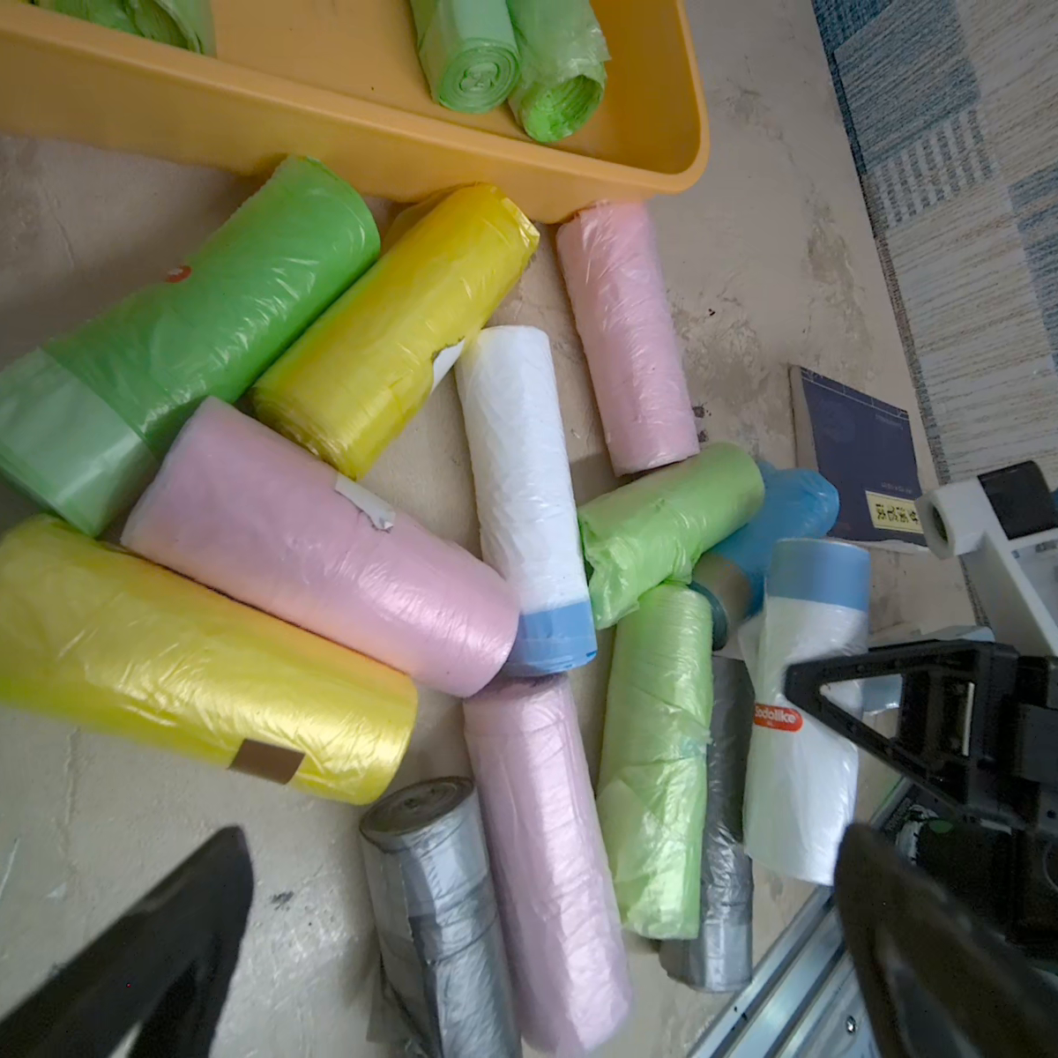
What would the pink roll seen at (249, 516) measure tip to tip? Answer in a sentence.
A ruler laid along the pink roll seen at (249, 516) would read about 12.6 cm.
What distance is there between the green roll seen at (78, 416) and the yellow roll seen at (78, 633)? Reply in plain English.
Straight-line distance, the green roll seen at (78, 416) to the yellow roll seen at (78, 633): 5.7 cm.
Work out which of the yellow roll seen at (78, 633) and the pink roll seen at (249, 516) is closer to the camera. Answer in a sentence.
Comparing how far the yellow roll seen at (78, 633) and the pink roll seen at (249, 516) are from the camera, the nearer is the yellow roll.
